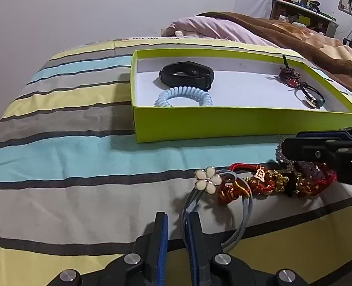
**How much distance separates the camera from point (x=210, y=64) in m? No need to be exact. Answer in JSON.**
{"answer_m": 0.29}

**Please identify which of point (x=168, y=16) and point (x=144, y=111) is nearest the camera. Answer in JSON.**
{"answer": "point (x=144, y=111)"}

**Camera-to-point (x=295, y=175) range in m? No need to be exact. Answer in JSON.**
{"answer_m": 0.14}

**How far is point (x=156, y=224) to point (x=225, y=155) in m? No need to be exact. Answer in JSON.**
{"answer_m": 0.09}

